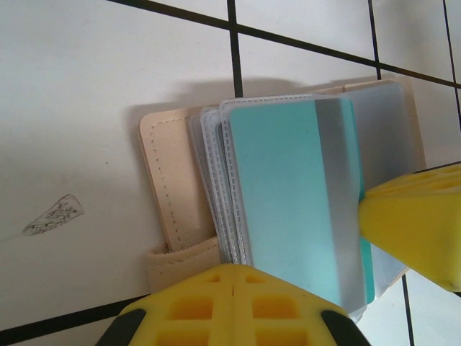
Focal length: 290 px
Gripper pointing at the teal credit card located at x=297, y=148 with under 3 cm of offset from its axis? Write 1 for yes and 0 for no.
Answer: 0
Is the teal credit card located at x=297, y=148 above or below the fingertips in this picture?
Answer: In the picture, the teal credit card located at x=297, y=148 is above the fingertips.
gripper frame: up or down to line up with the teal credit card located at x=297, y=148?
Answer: Move up.
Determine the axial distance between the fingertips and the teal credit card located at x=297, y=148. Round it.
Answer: 3 cm along the approach axis.
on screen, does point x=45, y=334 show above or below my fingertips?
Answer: Point x=45, y=334 appears below the fingertips in the image.
